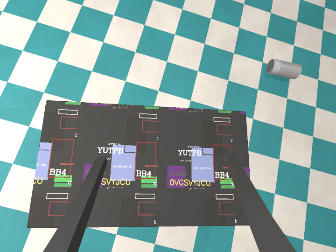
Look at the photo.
(1) Is the box near (142, 166) further away from the camera than the point at (80, 35)?
Solution: nope
(2) The point at (310, 78) further away than the point at (25, 149)?
Solution: yep
(3) Can you tell how far the battery near (284, 68) is from the camera?
Solution: around 35.4 cm
(4) Can you measure the battery near (284, 68) to the box near (142, 166)?
Solution: around 29.6 cm
(5) what depth is the point at (291, 10) at
Solution: around 41.4 cm
(6) How far away from the viewer does the point at (6, 123) sit?
Solution: around 30.3 cm
